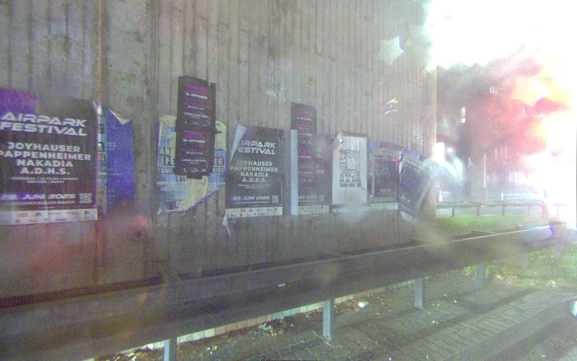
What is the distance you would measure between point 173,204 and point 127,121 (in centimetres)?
72

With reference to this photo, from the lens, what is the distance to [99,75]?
2.20 m

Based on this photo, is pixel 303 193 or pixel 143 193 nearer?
pixel 143 193

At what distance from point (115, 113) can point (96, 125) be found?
16 centimetres

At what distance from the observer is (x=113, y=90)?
7.36 feet

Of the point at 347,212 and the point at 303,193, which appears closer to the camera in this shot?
the point at 303,193

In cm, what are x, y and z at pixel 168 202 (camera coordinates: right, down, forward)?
(-101, 16, 245)

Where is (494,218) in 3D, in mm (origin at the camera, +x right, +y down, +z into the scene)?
(7603, 1268, 11028)

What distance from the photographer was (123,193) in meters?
2.29

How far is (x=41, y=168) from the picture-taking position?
6.59 feet

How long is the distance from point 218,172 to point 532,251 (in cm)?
624

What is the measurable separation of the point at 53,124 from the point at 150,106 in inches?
25.4

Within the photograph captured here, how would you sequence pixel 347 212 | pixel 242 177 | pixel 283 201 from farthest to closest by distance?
pixel 347 212 → pixel 283 201 → pixel 242 177

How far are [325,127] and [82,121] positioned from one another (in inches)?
88.1

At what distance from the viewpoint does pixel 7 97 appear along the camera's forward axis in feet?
6.22

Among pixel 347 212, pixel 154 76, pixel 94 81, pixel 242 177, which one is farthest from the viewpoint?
pixel 347 212

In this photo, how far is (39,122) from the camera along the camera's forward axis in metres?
2.00

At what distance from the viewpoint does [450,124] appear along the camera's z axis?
44.8 metres

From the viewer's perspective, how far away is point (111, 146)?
2267 millimetres

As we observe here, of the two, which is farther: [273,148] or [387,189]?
[387,189]

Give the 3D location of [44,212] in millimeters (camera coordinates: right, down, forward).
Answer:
(-1656, 193, 1995)

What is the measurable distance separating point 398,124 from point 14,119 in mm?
3882

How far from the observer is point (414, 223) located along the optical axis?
13.3 feet
